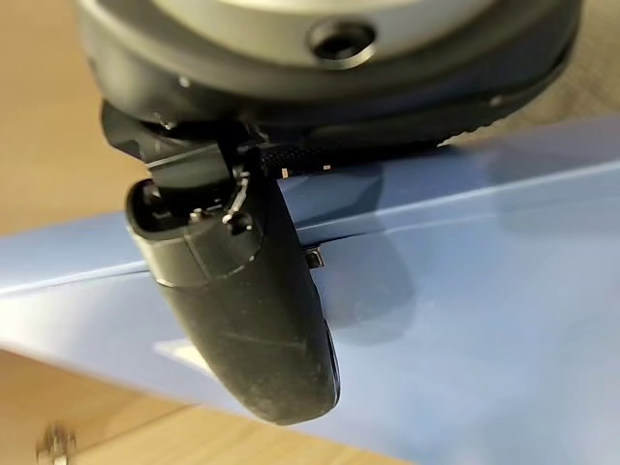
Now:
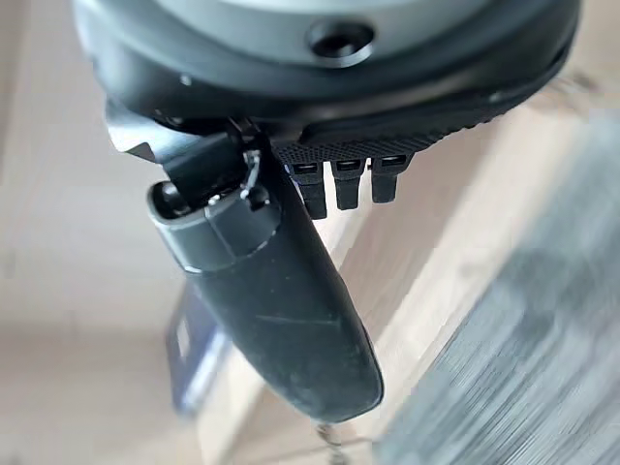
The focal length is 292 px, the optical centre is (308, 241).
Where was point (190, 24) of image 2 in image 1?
on the gripper
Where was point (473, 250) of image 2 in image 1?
hidden
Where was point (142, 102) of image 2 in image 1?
on the gripper
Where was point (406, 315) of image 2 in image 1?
hidden
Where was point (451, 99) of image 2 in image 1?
on the gripper
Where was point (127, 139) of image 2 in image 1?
on the gripper
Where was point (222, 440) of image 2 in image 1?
hidden
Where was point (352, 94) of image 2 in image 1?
on the gripper
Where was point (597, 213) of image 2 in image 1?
hidden
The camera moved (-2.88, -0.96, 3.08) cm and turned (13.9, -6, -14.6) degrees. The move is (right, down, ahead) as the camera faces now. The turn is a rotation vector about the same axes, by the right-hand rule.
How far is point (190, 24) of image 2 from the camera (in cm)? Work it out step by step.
In image 1: it moves with the camera, so can't triangulate
Estimated depth ~ 4.1 cm
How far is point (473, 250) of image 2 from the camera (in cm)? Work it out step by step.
In image 1: hidden, so can't triangulate
Estimated depth ~ 57.5 cm
